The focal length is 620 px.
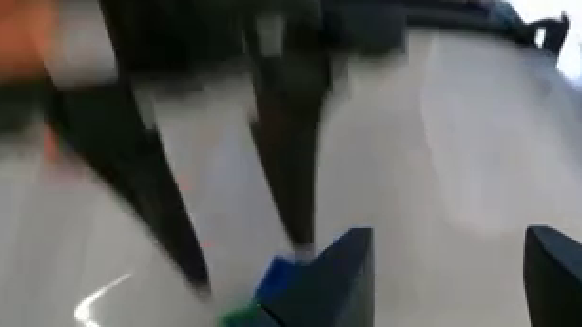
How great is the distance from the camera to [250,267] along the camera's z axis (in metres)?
0.40

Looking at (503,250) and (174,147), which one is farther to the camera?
(174,147)

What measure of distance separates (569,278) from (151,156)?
18.1 centimetres

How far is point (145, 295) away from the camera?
14.72 inches

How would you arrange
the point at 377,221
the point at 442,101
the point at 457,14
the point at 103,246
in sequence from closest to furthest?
the point at 103,246, the point at 377,221, the point at 442,101, the point at 457,14

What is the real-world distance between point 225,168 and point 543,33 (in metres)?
0.43

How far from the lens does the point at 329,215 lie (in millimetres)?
441

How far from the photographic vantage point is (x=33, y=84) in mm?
223

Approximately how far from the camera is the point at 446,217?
450mm

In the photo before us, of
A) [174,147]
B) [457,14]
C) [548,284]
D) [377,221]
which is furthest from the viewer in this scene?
[457,14]

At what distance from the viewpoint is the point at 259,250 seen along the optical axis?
0.41 meters

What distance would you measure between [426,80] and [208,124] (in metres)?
0.22

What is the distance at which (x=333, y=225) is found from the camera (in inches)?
17.09

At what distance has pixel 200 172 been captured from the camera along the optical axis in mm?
464

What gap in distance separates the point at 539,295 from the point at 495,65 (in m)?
0.53

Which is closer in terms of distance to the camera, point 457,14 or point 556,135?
point 556,135

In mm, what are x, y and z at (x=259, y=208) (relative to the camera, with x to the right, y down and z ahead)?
(-20, 31, 439)

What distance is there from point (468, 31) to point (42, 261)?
0.51 metres

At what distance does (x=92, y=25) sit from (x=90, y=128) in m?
0.41

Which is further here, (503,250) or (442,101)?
(442,101)

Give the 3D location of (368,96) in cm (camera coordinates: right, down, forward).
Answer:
(7.3, -6.3, 57.2)

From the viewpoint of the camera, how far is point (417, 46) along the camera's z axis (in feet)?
2.17

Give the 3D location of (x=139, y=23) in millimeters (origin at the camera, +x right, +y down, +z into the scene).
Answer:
(-49, -47, 217)
